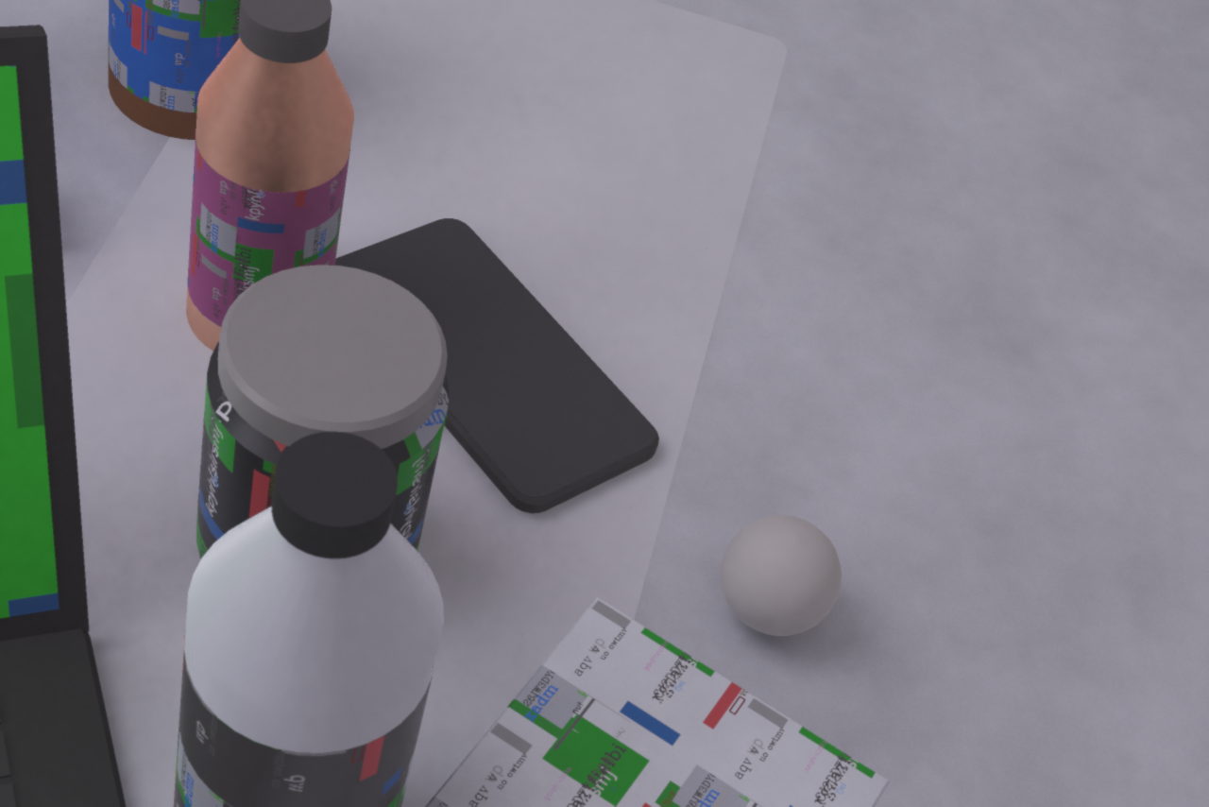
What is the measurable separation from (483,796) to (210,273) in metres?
0.234

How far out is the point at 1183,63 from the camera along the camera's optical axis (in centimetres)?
99.1

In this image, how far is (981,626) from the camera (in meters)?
0.718

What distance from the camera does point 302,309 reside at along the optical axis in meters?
0.610

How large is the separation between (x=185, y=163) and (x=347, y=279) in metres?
0.205

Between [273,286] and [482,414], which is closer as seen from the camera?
[273,286]

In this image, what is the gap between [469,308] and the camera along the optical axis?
0.762 meters

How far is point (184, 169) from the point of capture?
0.794m

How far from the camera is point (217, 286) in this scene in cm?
70.7

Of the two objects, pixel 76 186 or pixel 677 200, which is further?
pixel 677 200

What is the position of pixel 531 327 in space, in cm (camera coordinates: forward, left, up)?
(76.2, 2.9, 3.0)

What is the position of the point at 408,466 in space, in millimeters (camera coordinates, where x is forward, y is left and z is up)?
(608, 62, -20)

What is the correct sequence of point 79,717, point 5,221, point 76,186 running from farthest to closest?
1. point 76,186
2. point 79,717
3. point 5,221

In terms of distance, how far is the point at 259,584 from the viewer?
48.6 centimetres

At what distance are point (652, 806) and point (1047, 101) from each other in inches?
19.41

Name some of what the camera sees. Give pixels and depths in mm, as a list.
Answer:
- phone (513, 371): 744 mm

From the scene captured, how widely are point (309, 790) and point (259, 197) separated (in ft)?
0.769

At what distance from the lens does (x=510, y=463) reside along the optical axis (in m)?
0.714
